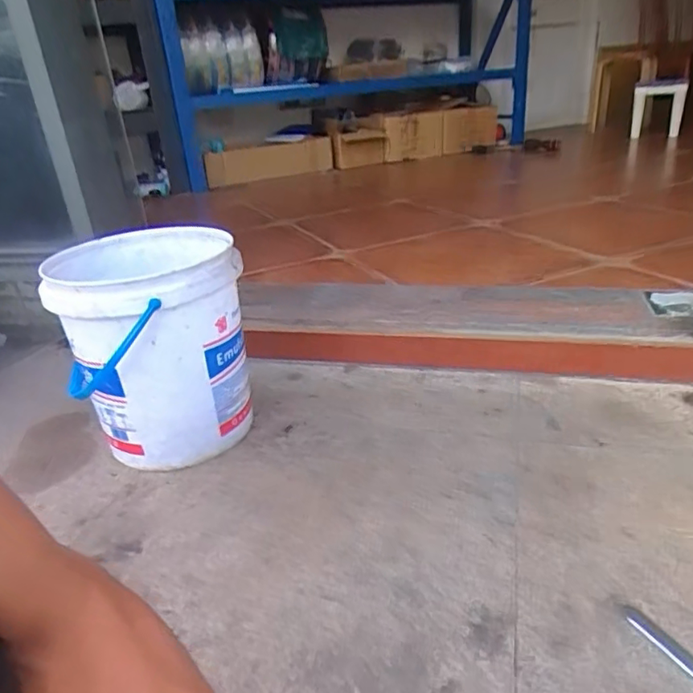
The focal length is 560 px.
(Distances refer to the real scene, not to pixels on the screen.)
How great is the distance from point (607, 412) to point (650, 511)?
0.719 ft

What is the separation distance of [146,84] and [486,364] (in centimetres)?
203.0

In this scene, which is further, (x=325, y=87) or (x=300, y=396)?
(x=325, y=87)

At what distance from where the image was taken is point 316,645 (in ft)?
2.001

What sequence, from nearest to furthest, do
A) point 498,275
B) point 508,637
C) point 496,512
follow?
point 508,637 < point 496,512 < point 498,275

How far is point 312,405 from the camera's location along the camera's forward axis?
3.509ft

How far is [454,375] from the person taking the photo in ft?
3.556

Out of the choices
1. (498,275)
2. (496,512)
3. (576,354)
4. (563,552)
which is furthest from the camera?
(498,275)

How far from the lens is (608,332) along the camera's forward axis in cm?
100.0

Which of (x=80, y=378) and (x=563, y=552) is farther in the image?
(x=80, y=378)

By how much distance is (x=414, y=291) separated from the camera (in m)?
1.244

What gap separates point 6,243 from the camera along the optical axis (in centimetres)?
130.6

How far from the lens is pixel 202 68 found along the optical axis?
2470 millimetres

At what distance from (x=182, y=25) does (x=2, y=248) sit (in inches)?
63.39

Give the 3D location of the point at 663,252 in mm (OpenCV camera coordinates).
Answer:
(745, -220, 1306)

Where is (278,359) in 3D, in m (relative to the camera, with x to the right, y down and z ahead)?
(-0.150, 0.029, 1.225)

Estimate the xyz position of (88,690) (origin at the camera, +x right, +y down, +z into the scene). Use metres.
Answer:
(-0.147, 0.196, 0.317)

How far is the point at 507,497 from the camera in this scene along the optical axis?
30.97 inches

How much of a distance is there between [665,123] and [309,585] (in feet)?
8.179

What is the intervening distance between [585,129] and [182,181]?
184.6cm

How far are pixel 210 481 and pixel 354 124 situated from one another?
7.583 ft

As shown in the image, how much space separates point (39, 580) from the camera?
304 millimetres

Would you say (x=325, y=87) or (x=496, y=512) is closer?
(x=496, y=512)
